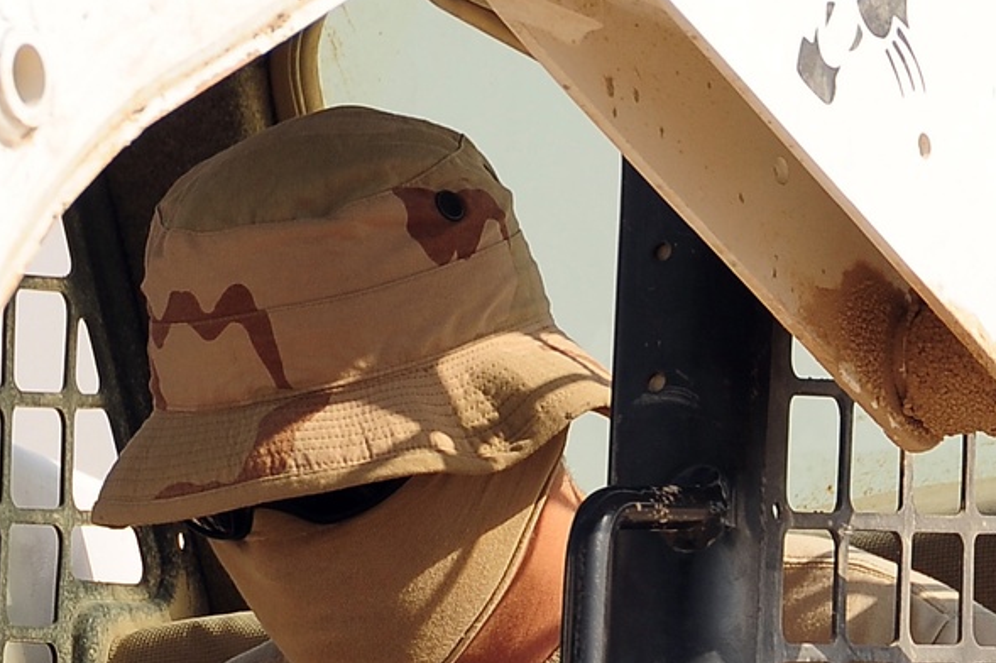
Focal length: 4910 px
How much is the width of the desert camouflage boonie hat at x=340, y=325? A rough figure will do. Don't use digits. thirty-one centimetres
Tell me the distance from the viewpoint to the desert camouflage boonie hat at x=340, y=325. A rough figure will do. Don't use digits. three hundred twelve centimetres
